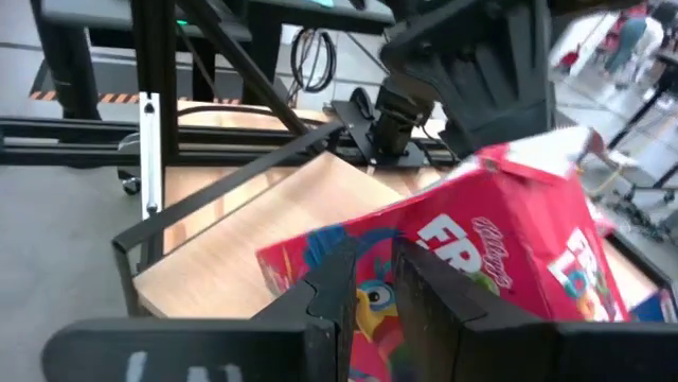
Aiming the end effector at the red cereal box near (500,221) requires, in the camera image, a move up.
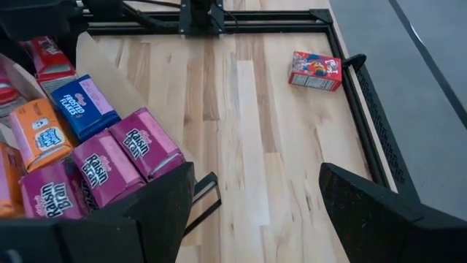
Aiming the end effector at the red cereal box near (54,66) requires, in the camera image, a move up.
